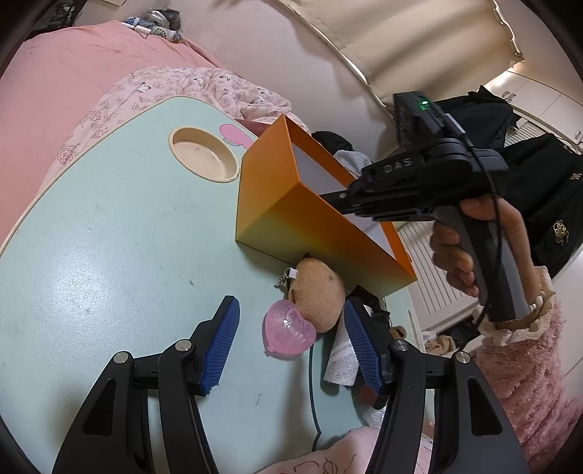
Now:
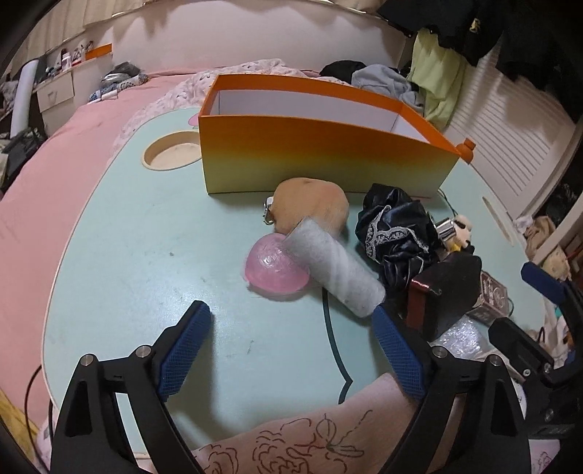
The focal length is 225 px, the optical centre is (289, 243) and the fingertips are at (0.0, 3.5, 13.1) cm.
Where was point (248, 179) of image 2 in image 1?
[277, 243]
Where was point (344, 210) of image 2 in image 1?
[341, 306]
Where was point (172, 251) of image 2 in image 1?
[192, 279]
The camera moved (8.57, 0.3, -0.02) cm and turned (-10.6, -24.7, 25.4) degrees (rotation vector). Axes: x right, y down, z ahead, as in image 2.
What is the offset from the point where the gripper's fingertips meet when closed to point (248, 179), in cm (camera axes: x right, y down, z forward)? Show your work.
In image 1: (277, 243)
Lens distortion: small
Corrected for the turn = (277, 243) rotated by (10.6, 24.7, -25.4) degrees = (367, 183)
Shift in x = 367 - 248 = 119 px
Pixels from centre = 367 - 289 = 78 px
Depth = (focal length × move right - pixels from centre × move ahead) / shift = (225 × 8.57 - 78 × (-0.02)) / 119 = (1928.25 - (-1.56)) / 119 = 1929.81 / 119 = 16.2 cm
Right of the camera ≈ -3.1 cm
Down from the camera ≈ -4.8 cm
From the fingertips = (right, down, depth) - fingertips = (-3.1, -4.8, 16.2) - (0.0, 3.5, 13.1) = (-3.1, -8.3, 3.1) cm
Between the fingers? no
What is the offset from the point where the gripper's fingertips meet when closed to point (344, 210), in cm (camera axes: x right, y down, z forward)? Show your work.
In image 1: (341, 306)
Lens distortion: small
Corrected for the turn = (341, 306) rotated by (10.6, 24.7, -25.4) degrees = (476, 215)
Shift in x = 476 - 344 = 132 px
Pixels from centre = 476 - 289 = 187 px
Depth = (focal length × move right - pixels from centre × move ahead) / shift = (225 × 8.57 - 187 × (-0.02)) / 132 = (1928.25 - (-3.74)) / 132 = 1931.99 / 132 = 14.6 cm
Right of the camera = (x - centre x) × depth / focal length = (344 - 289) × 14.6 / 225 = 3.6 cm
Down from the camera = (y - centre y) × depth / focal length = (210 - 243) × 14.6 / 225 = -2.1 cm
From the fingertips = (right, down, depth) - fingertips = (3.6, -2.1, 14.6) - (0.0, 3.5, 13.1) = (3.6, -5.6, 1.5) cm
Between the fingers? no
